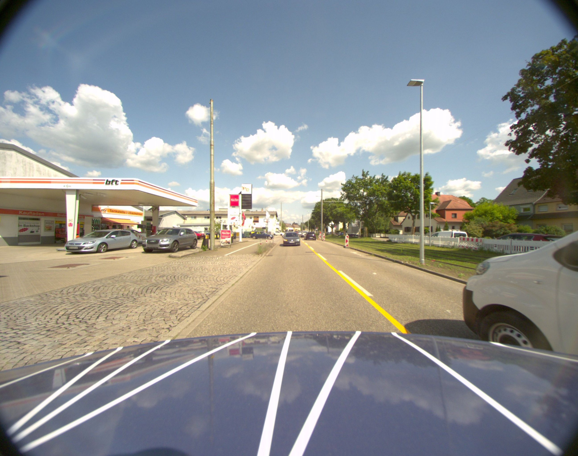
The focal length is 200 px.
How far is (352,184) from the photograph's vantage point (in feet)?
134

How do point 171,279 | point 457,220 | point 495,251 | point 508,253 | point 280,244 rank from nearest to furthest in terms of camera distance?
point 171,279
point 508,253
point 495,251
point 280,244
point 457,220

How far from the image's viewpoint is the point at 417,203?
86.2ft

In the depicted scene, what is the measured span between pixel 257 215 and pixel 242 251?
56.8m

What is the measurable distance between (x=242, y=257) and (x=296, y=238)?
10124 mm

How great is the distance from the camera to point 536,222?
89.7ft

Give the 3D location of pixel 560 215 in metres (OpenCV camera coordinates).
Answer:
(33.29, -1.86, 25.01)

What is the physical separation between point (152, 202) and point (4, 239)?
34.6 ft

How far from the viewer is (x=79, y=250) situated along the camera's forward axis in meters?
12.0

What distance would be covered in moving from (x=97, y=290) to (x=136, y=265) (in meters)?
4.57

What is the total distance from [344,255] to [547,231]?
89.1ft

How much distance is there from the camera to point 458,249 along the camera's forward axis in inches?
708

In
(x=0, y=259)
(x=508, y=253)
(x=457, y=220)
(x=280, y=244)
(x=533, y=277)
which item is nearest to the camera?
(x=533, y=277)

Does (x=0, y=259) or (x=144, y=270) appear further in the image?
(x=0, y=259)

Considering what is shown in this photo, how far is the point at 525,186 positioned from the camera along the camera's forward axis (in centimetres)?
1314

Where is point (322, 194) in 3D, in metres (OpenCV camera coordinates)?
(6.54, -7.15, 40.96)

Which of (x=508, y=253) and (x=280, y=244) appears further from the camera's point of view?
(x=280, y=244)

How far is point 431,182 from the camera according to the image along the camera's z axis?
2503 centimetres

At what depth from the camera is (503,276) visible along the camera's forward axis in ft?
27.1

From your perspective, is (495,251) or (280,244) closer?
(495,251)

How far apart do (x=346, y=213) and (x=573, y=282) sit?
48844mm

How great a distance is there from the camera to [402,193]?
25.8 m

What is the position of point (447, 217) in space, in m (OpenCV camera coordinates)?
(31.49, -2.60, 40.56)
